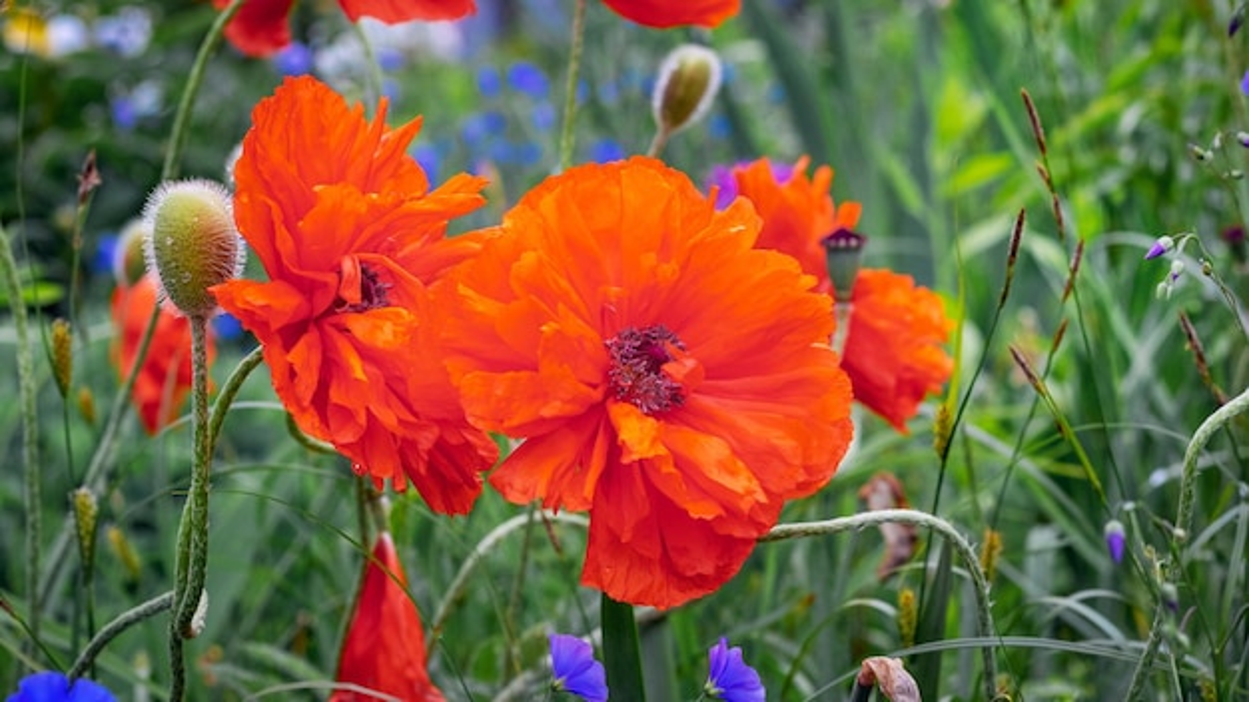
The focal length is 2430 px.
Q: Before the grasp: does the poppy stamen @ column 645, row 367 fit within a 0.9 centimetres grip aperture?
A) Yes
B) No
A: B) No
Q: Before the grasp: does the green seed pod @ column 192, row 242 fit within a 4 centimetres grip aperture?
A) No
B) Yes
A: B) Yes
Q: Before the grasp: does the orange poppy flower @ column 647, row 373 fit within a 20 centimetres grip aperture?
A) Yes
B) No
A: A) Yes
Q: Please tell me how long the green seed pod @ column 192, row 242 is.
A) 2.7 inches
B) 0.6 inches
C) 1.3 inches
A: C) 1.3 inches
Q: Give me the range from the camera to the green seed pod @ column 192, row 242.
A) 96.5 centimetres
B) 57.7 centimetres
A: B) 57.7 centimetres
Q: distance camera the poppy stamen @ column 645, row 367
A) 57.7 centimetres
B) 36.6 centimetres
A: A) 57.7 centimetres
